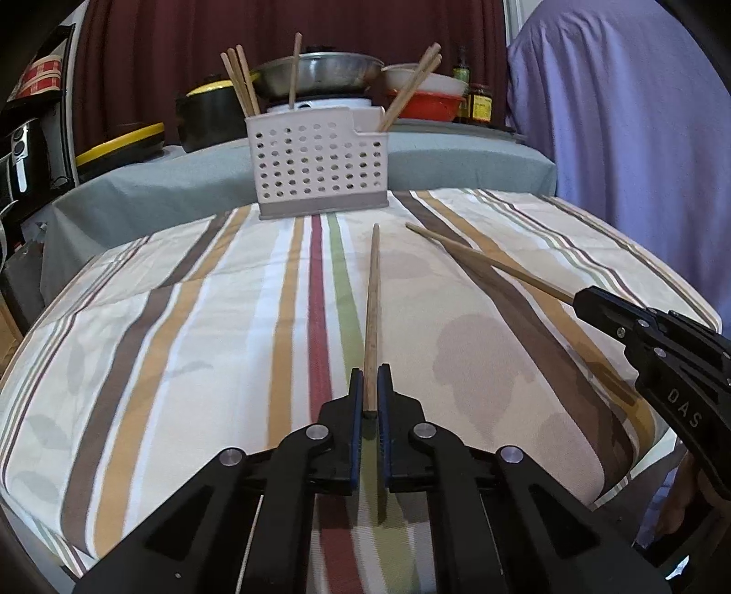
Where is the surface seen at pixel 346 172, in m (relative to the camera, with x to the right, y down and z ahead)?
(-0.029, -0.177, 0.335)

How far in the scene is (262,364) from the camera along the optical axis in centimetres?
15.1

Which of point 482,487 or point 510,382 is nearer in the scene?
point 482,487

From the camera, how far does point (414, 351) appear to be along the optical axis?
0.515 feet

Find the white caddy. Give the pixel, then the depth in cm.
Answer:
[320, 165], 32.4 cm

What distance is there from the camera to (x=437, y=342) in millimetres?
162

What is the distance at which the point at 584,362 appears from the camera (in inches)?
5.54

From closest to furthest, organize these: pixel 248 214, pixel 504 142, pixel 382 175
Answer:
1. pixel 382 175
2. pixel 248 214
3. pixel 504 142

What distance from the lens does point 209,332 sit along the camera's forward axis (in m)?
0.172

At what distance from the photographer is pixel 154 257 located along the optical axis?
28.8cm

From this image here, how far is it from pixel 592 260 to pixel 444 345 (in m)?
0.257

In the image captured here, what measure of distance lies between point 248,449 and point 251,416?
0.019 meters

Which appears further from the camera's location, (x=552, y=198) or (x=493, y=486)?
(x=552, y=198)

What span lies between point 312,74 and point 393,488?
24.78 inches

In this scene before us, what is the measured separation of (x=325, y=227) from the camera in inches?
12.45

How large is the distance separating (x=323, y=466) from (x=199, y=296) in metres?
0.199

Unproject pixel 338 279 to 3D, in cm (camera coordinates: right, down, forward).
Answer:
(-2.4, -2.2, 22.1)

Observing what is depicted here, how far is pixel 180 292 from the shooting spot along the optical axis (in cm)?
21.4
